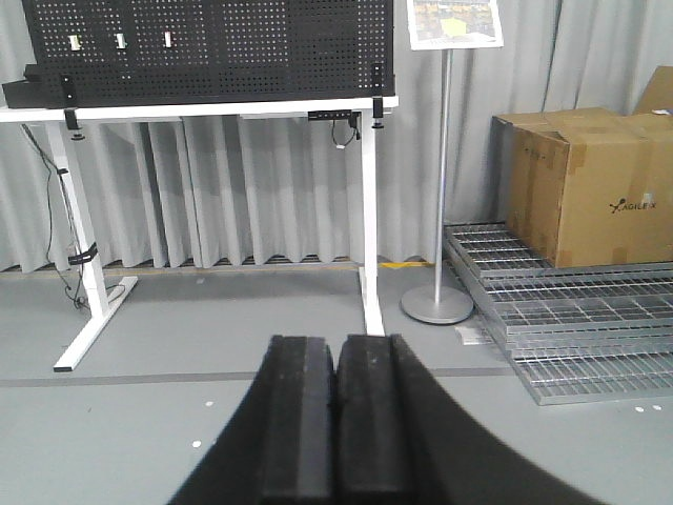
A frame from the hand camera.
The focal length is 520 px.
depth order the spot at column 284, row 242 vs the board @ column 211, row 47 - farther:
spot at column 284, row 242
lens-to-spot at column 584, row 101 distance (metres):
2.34
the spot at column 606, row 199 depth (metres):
1.77
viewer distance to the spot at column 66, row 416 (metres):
1.55
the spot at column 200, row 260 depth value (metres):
2.41
